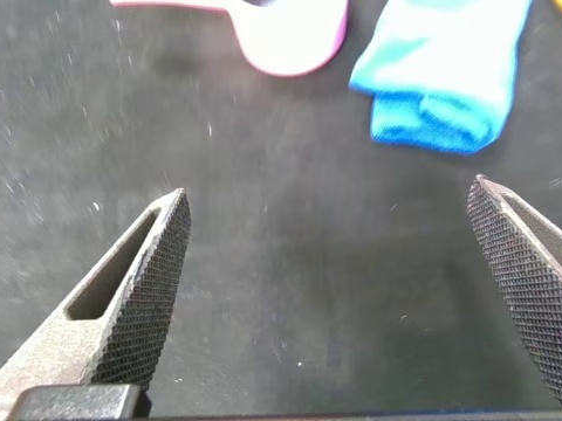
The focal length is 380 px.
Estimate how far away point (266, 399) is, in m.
0.202
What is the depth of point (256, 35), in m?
0.284
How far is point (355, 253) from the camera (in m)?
0.227
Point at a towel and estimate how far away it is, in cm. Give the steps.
Position in the image: (440, 76)
Opposite edges: (359, 56), (516, 80)
Span in pixels = sqrt((516 - 359)**2 + (80 - 56)**2) = 159 px
Physical span ~ 10.1 cm
Depth = focal length * physical span / span in pixels = 380 * 10.1 / 159 = 24.1 cm
